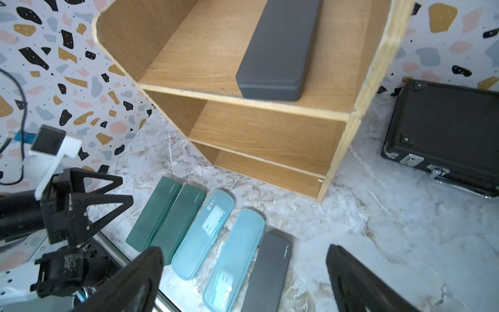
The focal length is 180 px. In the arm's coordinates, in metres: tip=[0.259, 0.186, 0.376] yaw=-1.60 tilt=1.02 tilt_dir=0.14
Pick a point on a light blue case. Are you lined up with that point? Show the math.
Light blue case: at (189, 257)
Spot straight below the gripper: (287, 263)
Offset right in the image ≈ -0.240 m
Offset up in the image ≈ 0.011 m
Image right, in the arm's axes = (cos(yaw), sin(yaw)) = (cos(-1.60), sin(-1.60)) = (-0.029, -1.000)
Image up, in the arm's axes = (-sin(yaw), cos(yaw)) = (1.000, -0.029)
Move = offset right × image right + offset up × image up = -0.240 × (-0.029, -1.000) + 0.011 × (1.000, -0.029) = (0.018, 0.240) m
Target = tip + move = (0.259, 0.186) + (0.018, 0.240) = (0.277, 0.426) m
Length of the move = √(0.018² + 0.240²) = 0.241 m
Lined up (within 0.02 m)? 0.241 ≥ 0.02, so no
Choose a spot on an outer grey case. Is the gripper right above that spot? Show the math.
Outer grey case: at (273, 67)
Spot straight below the gripper: (287, 263)
Offset right in the image ≈ 0.023 m, ignoring height (the point only appears left of the landing spot because of the viewpoint)
Offset up in the image ≈ 0.156 m
Image right, in the arm's axes = (cos(yaw), sin(yaw)) = (cos(-1.60), sin(-1.60)) = (-0.029, -1.000)
Image up, in the arm's axes = (-sin(yaw), cos(yaw)) = (1.000, -0.029)
Move = offset right × image right + offset up × image up = 0.023 × (-0.029, -1.000) + 0.156 × (1.000, -0.029) = (0.155, -0.028) m
Target = tip + move = (0.259, 0.186) + (0.155, -0.028) = (0.414, 0.158) m
Length of the move = √(0.155² + (-0.028)²) = 0.158 m
Lined up (within 0.02 m)? 0.158 ≥ 0.02, so no
